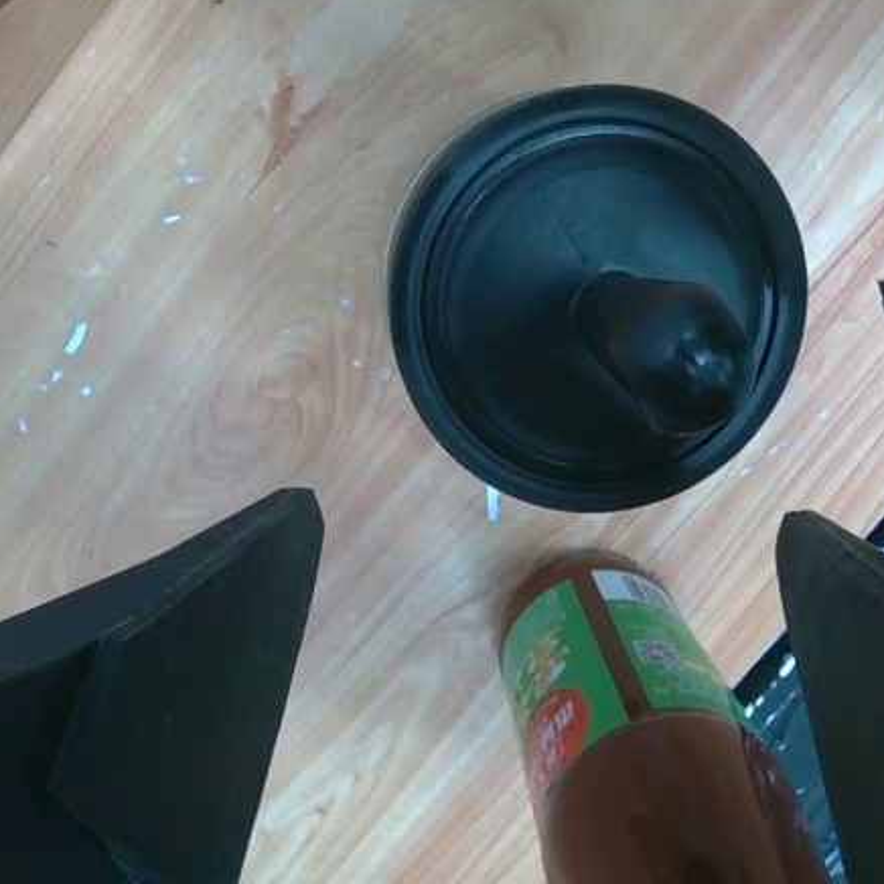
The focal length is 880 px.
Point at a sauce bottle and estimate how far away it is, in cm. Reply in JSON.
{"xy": [661, 791], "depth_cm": 16.1}
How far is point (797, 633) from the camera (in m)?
0.136
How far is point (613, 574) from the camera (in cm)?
23.6
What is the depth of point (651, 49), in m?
0.221
